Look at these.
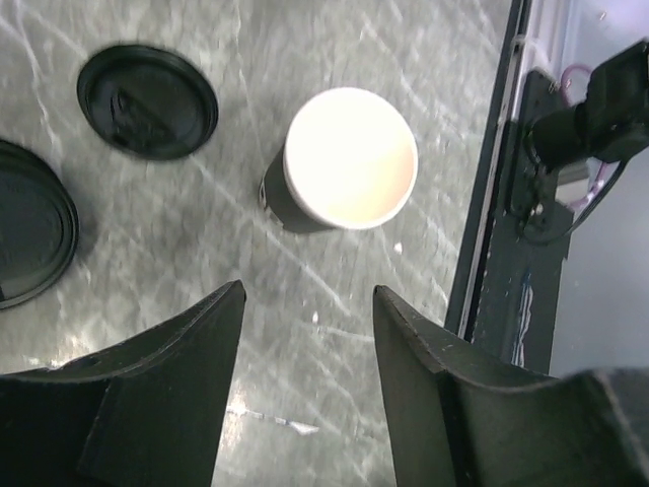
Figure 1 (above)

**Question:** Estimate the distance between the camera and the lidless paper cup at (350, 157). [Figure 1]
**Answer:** Approximately 249 mm

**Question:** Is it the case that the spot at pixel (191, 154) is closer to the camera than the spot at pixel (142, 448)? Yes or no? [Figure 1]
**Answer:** No

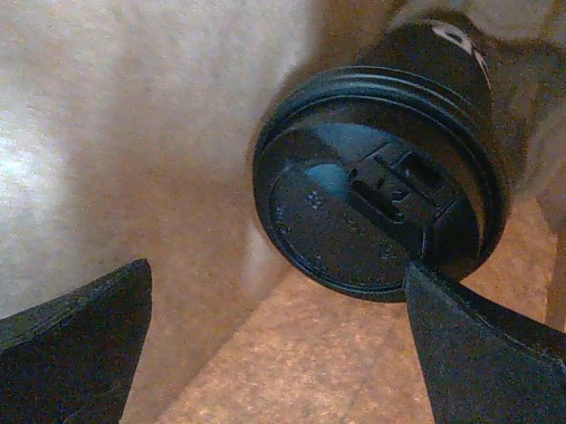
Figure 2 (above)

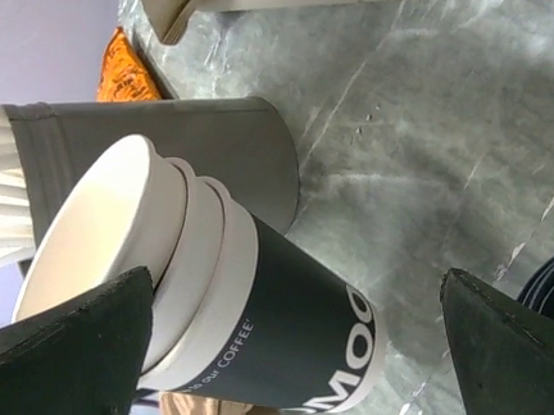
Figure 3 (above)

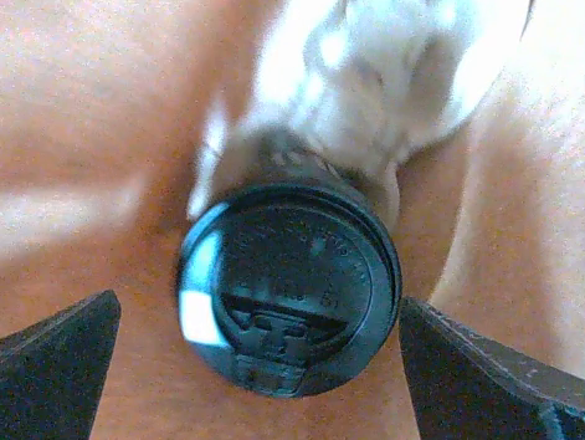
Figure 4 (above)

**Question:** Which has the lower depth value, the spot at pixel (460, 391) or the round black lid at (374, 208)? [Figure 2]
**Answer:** The spot at pixel (460, 391)

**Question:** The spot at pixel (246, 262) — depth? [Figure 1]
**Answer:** Approximately 313 mm

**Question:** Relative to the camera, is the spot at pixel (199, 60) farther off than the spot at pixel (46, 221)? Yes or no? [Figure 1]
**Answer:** Yes

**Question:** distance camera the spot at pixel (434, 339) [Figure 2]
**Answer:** Approximately 117 mm

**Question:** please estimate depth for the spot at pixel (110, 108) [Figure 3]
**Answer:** Approximately 289 mm

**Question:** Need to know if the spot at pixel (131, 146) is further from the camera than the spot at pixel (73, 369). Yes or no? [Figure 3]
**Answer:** Yes

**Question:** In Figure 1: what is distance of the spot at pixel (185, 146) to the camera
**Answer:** Approximately 297 mm

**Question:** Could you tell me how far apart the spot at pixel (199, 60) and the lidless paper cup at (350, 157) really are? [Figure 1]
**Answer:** Approximately 164 mm

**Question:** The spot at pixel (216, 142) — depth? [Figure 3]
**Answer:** Approximately 302 mm

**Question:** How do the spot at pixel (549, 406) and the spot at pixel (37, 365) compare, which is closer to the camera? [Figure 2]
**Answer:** The spot at pixel (549, 406)

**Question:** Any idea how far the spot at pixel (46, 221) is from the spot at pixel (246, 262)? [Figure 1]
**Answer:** Approximately 134 mm

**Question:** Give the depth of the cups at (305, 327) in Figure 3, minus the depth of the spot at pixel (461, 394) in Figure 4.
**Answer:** 96 mm

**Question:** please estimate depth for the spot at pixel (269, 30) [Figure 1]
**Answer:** Approximately 347 mm

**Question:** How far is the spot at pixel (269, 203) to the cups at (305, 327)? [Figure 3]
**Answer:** Approximately 138 mm

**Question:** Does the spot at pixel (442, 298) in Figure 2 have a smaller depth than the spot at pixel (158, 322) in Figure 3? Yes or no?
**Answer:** Yes

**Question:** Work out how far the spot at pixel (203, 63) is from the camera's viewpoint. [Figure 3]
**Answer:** Approximately 417 mm

